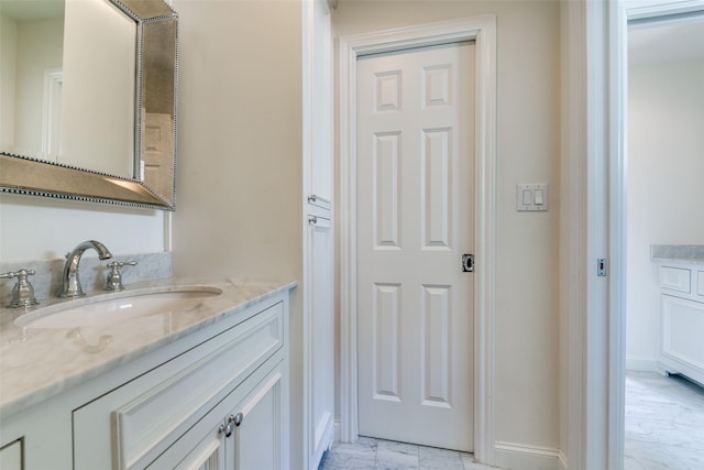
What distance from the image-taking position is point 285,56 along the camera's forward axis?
1.05m

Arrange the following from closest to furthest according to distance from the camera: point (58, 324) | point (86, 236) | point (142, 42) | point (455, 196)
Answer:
point (58, 324) < point (86, 236) < point (142, 42) < point (455, 196)

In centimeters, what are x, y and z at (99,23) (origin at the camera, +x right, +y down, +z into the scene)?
(-76, -64, 89)

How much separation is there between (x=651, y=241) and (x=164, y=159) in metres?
3.17

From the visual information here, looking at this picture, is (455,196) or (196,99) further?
(455,196)

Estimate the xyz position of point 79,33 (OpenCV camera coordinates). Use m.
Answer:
(-0.77, -0.57, 0.84)

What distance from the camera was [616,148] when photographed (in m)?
1.12

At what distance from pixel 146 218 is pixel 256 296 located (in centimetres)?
60

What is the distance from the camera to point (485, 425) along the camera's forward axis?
132 cm

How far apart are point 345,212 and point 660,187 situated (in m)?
2.46

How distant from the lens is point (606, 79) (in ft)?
3.69

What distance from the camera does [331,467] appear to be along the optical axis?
130cm

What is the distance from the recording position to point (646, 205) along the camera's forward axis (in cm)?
223

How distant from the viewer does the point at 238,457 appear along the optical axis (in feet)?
2.30

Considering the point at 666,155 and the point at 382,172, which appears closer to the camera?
the point at 382,172

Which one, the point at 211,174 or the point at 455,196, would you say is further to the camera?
the point at 455,196

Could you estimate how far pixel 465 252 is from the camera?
1.39 meters

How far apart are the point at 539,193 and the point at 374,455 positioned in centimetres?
140

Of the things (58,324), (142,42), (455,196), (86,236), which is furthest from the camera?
(455,196)

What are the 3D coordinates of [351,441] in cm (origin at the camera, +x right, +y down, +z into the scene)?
(0, 101, 145)

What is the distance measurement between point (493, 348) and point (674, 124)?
7.75 ft

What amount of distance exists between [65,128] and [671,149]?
3.45m

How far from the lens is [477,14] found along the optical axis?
133cm
